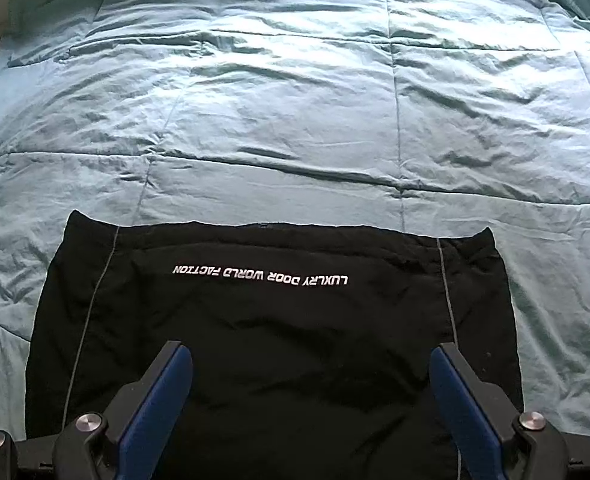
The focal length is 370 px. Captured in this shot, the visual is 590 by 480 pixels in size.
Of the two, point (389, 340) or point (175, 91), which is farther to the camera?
point (175, 91)

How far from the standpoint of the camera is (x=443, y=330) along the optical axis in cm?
33.7

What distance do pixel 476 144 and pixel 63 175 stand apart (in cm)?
68.1

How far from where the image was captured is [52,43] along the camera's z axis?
2.396 feet

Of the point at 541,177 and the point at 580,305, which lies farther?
the point at 541,177

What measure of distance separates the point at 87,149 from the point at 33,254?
0.673 ft

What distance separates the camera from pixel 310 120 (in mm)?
558

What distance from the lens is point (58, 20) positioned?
757 millimetres

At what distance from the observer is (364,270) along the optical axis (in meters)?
0.354

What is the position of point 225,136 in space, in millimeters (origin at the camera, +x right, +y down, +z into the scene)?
(-110, -161, 556)

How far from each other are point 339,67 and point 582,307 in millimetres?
545

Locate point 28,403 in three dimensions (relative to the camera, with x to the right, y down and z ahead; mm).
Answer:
(-307, 182, 309)

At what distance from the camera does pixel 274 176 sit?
522 millimetres

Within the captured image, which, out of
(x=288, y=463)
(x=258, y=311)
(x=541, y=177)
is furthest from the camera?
(x=541, y=177)

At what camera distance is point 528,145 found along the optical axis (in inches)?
19.11

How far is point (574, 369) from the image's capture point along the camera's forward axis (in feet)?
1.122

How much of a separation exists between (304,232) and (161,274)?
157mm
